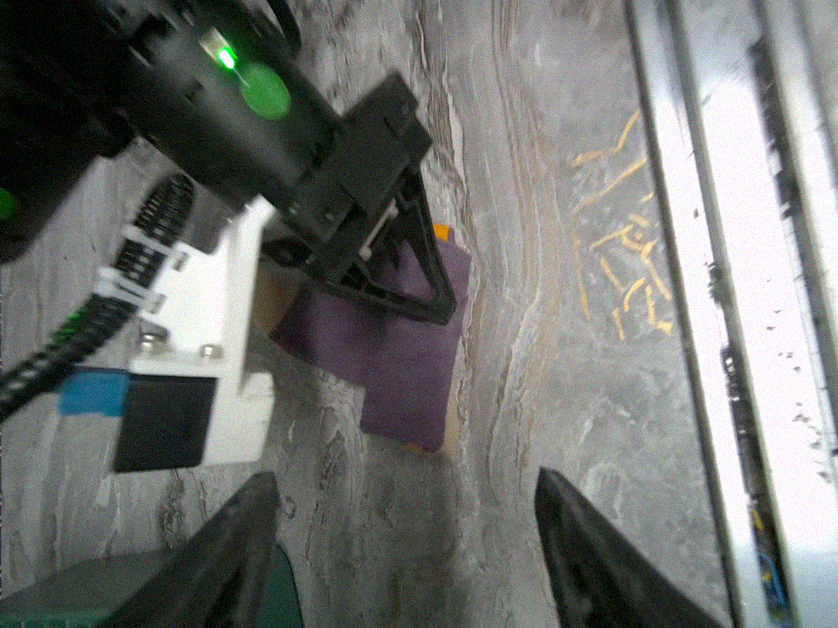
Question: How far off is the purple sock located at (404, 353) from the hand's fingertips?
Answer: Around 0.121 meters.

